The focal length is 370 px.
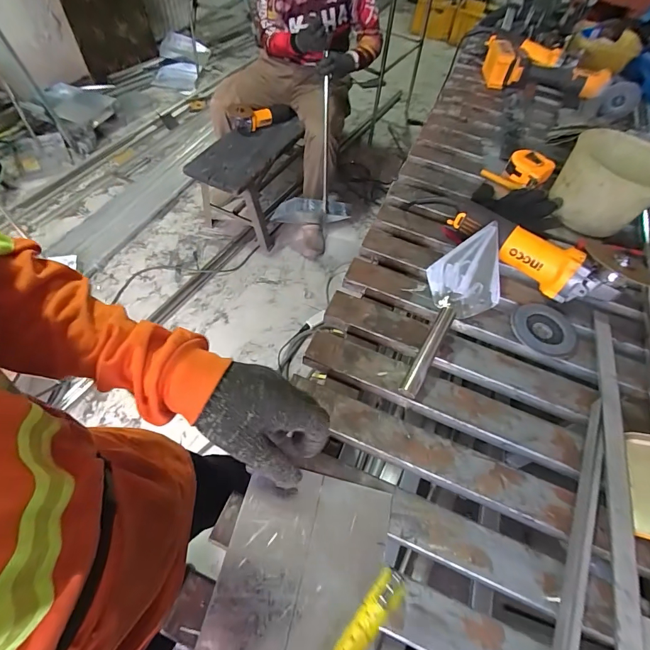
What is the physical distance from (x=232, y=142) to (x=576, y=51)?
1190 mm

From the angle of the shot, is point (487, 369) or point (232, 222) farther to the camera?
point (232, 222)

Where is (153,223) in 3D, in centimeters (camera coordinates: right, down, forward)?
(-84.4, -50.0, 183.9)

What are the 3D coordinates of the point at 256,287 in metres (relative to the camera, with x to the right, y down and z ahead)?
(-0.310, -0.168, 1.681)

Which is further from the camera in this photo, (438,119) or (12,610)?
(438,119)

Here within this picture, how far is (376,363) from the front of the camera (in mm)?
497

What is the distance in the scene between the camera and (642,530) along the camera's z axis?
39.5cm

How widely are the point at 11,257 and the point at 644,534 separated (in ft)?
2.147

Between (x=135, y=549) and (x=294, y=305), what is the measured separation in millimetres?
1298

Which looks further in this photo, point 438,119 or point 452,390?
point 438,119

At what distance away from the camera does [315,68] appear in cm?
150.0

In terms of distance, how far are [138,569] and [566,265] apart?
26.14 inches

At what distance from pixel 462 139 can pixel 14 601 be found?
978 millimetres

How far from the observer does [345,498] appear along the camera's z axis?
1.312ft

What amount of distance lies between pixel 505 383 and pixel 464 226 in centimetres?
26.2

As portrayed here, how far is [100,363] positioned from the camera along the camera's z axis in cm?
30.3

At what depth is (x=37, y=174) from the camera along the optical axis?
199.4 cm

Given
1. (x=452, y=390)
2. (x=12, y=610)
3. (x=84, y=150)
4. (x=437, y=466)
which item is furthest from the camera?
(x=84, y=150)

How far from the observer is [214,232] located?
6.071ft

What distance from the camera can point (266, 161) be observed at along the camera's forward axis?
1.541 meters

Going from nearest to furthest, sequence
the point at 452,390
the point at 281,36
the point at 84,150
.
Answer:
the point at 452,390
the point at 281,36
the point at 84,150

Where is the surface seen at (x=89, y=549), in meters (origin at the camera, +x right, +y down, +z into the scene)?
(-0.189, 0.180, 0.301)

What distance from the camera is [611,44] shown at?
102.6cm
